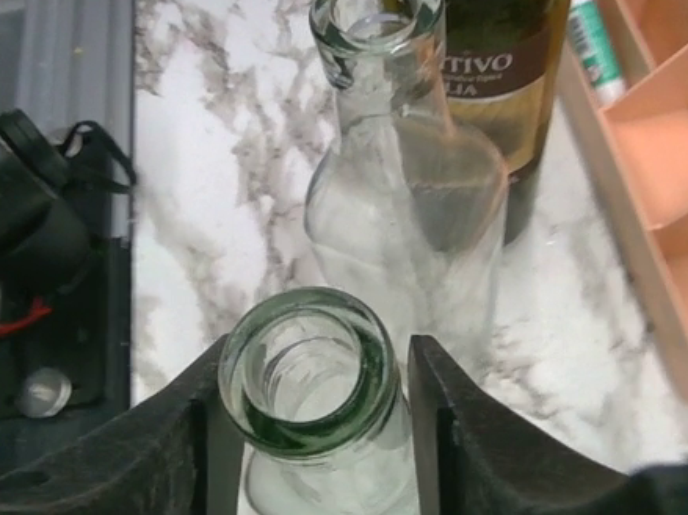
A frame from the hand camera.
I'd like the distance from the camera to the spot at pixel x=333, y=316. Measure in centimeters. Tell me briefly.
Its depth is about 11.7 cm.
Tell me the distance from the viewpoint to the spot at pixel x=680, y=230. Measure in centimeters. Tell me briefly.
Somewhere near 34.6 cm.
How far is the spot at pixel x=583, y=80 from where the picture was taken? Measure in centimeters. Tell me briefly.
Roughly 39.3 cm from the viewpoint.
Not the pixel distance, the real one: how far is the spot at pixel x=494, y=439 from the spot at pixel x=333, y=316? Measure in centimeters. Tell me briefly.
Best guess: 4.0 cm.
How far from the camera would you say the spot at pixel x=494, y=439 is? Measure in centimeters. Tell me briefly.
About 8.7 cm from the camera.
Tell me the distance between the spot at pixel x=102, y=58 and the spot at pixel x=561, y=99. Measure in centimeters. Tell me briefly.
The distance is about 33.8 cm.
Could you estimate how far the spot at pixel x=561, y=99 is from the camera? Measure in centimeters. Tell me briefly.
That's 43.6 cm.
